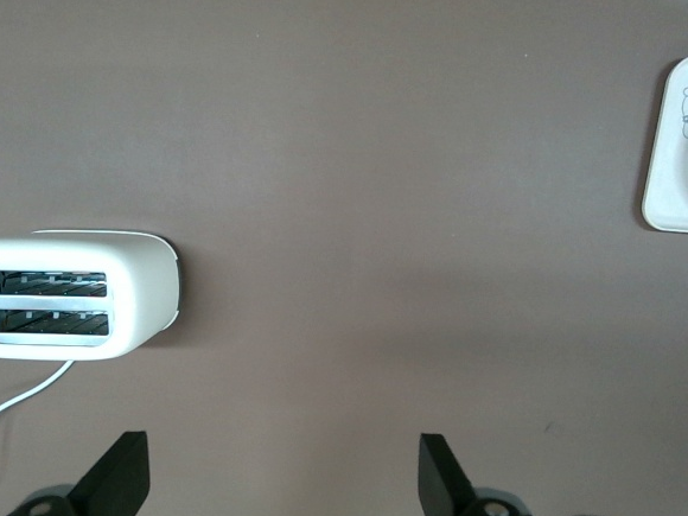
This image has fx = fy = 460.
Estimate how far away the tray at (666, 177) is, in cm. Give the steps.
Physical span ≈ 18.7 cm
Opposite edges: (664, 86), (664, 230)
Apparent span = 230 - 86 = 144 px
Depth = focal length * physical span / apparent span = 460 * 18.7 / 144 = 59.7 cm
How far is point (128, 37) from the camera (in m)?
0.588
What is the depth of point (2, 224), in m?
0.628
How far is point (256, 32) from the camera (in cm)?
58.6
